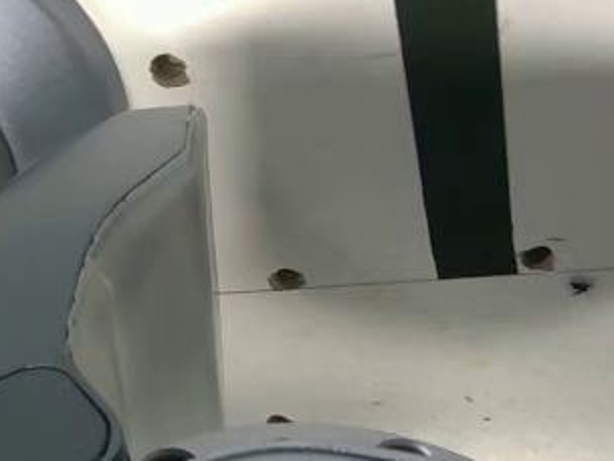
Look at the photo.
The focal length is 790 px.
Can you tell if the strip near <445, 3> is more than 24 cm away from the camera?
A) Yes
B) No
B
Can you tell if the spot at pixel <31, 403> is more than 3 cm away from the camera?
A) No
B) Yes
B
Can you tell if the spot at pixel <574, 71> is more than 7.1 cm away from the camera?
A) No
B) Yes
B
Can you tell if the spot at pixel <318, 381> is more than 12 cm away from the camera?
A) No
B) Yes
B
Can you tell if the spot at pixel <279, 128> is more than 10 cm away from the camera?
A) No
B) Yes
B
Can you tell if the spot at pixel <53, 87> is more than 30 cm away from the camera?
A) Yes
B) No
B
